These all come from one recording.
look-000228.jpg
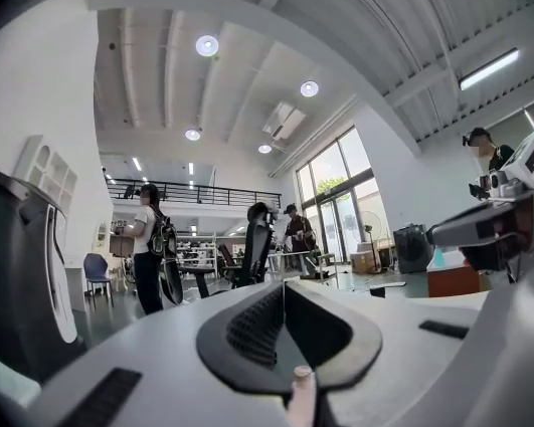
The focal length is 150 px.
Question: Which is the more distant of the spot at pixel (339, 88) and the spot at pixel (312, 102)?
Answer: The spot at pixel (312, 102).

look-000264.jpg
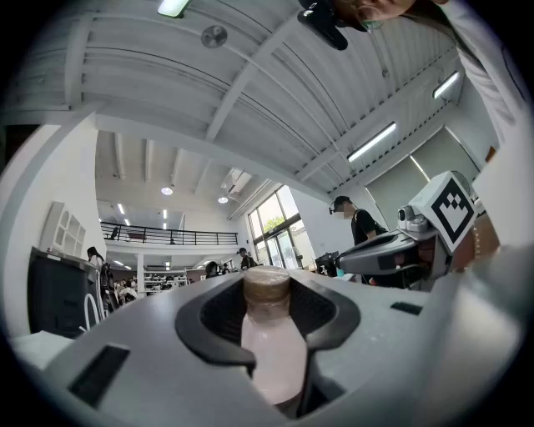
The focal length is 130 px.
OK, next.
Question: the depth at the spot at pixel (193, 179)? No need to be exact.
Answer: About 6.0 m.

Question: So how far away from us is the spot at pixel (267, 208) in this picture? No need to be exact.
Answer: About 6.8 m.

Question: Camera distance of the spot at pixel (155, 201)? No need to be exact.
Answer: About 5.2 m.

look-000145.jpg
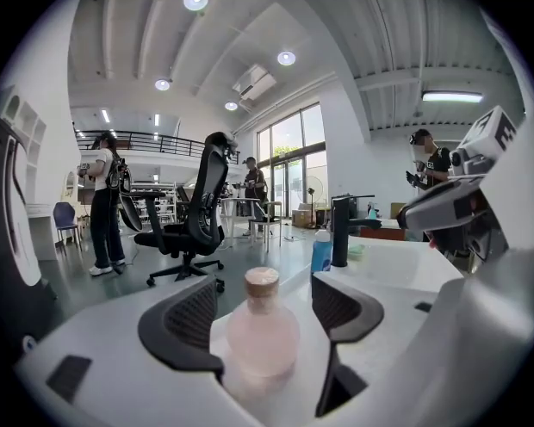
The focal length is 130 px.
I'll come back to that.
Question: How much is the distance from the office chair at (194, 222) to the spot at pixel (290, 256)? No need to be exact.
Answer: About 1.3 m.

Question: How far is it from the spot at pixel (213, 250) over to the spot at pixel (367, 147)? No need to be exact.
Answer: About 4.2 m.

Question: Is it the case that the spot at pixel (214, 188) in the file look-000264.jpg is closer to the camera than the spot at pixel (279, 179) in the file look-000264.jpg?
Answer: Nope.

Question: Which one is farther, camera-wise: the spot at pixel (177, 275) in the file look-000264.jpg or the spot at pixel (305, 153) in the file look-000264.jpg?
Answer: The spot at pixel (177, 275) in the file look-000264.jpg.

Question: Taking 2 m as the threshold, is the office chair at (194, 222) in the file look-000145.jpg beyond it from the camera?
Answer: Nope.

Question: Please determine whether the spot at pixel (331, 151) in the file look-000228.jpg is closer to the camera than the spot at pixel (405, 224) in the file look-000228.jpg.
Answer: Nope.

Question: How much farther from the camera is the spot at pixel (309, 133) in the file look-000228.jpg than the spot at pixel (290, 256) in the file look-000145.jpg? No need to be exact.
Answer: 3.7 m.

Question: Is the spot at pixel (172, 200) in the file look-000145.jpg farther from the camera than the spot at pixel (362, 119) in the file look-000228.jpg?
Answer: Yep.

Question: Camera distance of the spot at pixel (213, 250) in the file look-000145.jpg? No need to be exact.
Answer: About 0.9 m.

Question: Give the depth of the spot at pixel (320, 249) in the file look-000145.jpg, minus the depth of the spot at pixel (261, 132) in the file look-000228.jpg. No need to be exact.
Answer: -5.9 m.

